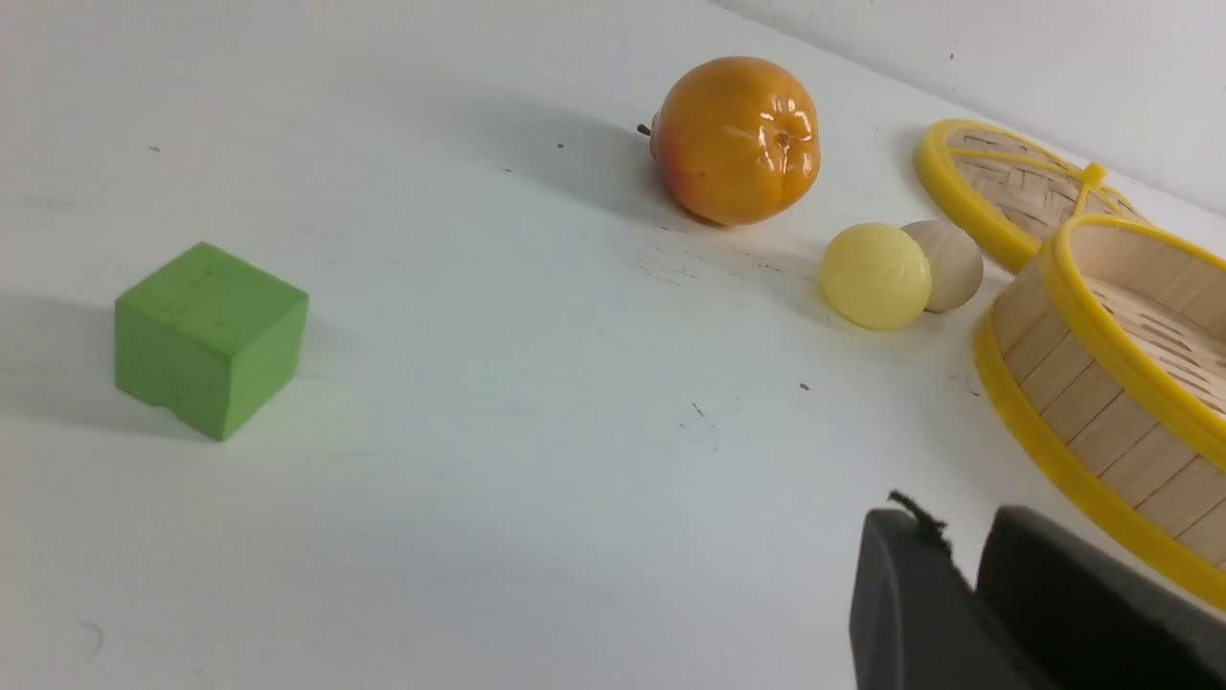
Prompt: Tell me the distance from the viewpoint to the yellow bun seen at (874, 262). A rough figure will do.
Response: about 40 cm

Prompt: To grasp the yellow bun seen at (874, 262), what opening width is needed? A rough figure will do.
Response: about 5 cm

